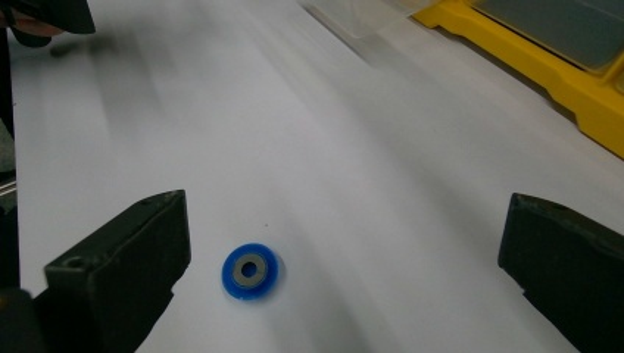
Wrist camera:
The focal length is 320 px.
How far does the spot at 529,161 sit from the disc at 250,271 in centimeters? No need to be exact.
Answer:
18
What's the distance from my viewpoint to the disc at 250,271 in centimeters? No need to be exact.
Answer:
17
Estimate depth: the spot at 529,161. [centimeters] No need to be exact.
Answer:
19
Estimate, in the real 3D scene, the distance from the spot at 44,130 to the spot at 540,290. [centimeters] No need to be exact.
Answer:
32
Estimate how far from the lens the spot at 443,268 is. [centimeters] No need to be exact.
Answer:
16
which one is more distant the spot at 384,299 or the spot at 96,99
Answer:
spot at 96,99
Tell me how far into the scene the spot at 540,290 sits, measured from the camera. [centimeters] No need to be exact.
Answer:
8
